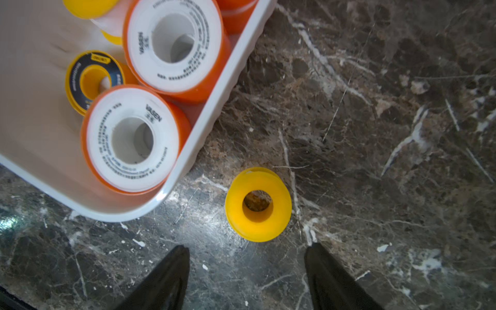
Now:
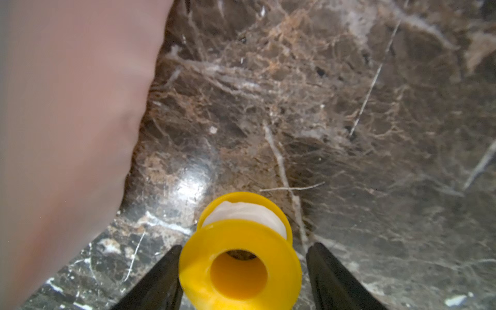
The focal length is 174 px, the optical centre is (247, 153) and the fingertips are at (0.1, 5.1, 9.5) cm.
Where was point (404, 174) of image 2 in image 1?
[351, 165]
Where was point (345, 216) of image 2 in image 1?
[319, 187]
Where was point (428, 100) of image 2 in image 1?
[360, 127]
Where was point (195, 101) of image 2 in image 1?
[244, 113]
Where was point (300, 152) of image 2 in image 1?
[296, 146]
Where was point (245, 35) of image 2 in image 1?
[274, 85]
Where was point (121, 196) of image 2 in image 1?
[194, 160]
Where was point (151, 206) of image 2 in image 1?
[206, 170]
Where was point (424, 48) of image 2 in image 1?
[357, 103]
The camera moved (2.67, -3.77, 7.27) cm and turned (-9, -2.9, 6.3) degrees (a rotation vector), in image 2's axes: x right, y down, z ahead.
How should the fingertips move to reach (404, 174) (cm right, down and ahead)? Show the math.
Match in image 1: (351, 165)
Lens distortion: small
With the camera's turn undone = (351, 165) rotated by (9, 2.9, -6.3) degrees = (363, 125)
Shift in y = 125 - 174 = -49 px
Pixels from centre = 125 - 153 = -28 px
Depth = (focal length × move down - pixels from centre × move ahead) / shift = (174 × (-3.77) - (-28) × 7.27) / (-49) = (-655.98 - (-203.56)) / (-49) = -452.42 / (-49) = 9.2 cm
Right of the camera = (x - centre x) × depth / focal length = (404 - 247) × 9.2 / 174 = 8.3 cm
Down from the camera = (y - centre y) × depth / focal length = (174 - 153) × 9.2 / 174 = 1.1 cm
Offset = (right, down, depth) - fingertips = (8.3, 1.1, 9.2) - (0.1, 5.1, 9.5) = (8.2, -4.0, -0.3) cm
Is that point where the fingertips would close? no
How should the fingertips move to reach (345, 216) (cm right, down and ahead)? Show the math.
Match in image 1: (319, 187)
Lens distortion: small
With the camera's turn undone = (319, 187) rotated by (9, 2.9, -6.3) degrees = (330, 151)
Shift in y = 151 - 216 = -65 px
Pixels from centre = 151 - 153 = -2 px
Depth = (focal length × move down - pixels from centre × move ahead) / shift = (174 × (-3.77) - (-2) × 7.27) / (-65) = (-655.98 - (-14.54)) / (-65) = -641.44 / (-65) = 9.9 cm
Right of the camera ≈ 5.6 cm
Down from the camera ≈ 3.3 cm
Offset = (right, down, depth) - fingertips = (5.6, 3.3, 9.9) - (0.1, 5.1, 9.5) = (5.5, -1.8, 0.4) cm
Is that point where the fingertips would close? no
